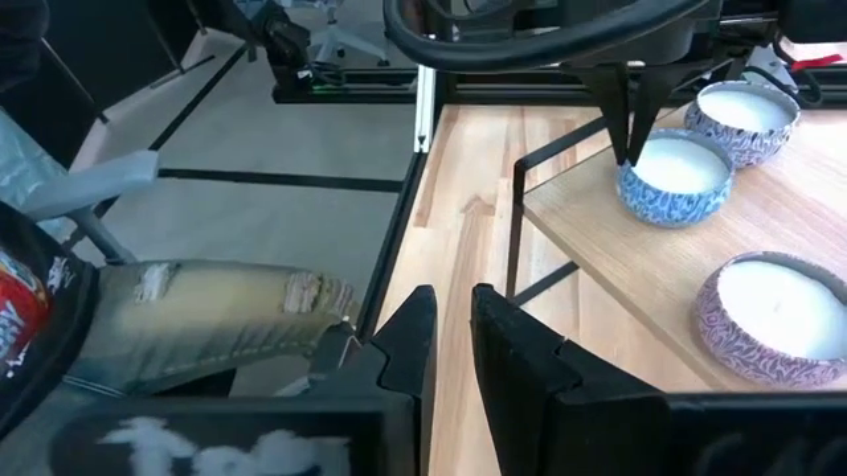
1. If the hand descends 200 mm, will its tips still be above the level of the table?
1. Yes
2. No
1
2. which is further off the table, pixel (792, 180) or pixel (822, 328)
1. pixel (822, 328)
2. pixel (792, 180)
1
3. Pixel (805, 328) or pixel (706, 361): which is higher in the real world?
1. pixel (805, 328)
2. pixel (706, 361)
1
